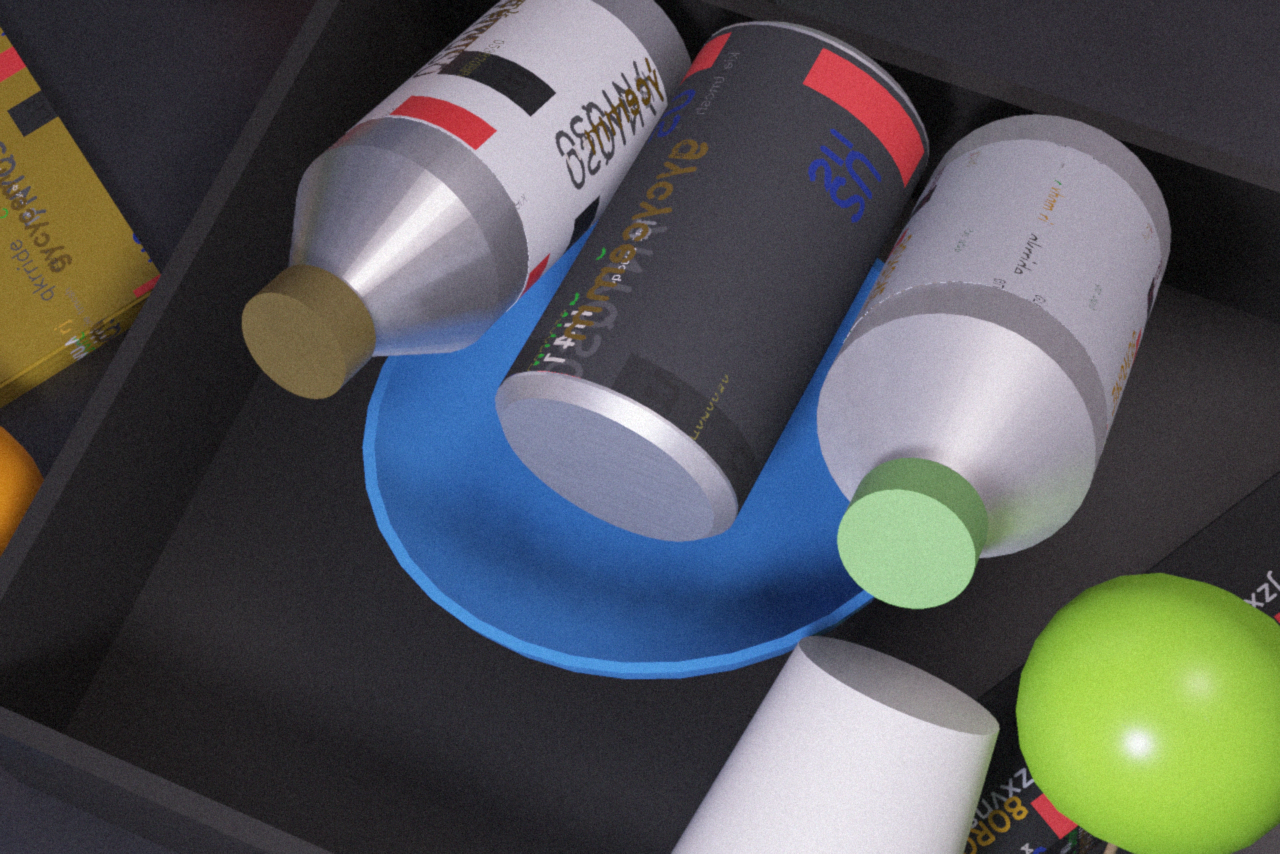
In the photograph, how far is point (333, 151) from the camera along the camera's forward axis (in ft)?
2.222

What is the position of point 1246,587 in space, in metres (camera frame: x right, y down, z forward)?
(0.153, 0.040, 0.692)

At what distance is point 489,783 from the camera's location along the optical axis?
0.735 meters

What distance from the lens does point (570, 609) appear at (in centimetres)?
70.6

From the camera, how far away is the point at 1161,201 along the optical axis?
689 millimetres

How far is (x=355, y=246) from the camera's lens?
2.167 feet

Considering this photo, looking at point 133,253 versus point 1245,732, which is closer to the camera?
point 1245,732

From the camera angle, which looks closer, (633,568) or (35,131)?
(633,568)

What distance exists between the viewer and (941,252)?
0.633m

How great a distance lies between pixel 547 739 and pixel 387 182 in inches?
6.48

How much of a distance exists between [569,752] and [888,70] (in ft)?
0.657

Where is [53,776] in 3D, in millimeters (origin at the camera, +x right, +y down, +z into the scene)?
(-151, 90, 711)

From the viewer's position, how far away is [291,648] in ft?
2.485

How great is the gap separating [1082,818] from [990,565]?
0.122 metres

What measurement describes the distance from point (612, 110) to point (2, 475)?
191mm

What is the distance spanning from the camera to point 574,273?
67.3 cm

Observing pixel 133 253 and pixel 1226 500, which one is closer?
pixel 1226 500
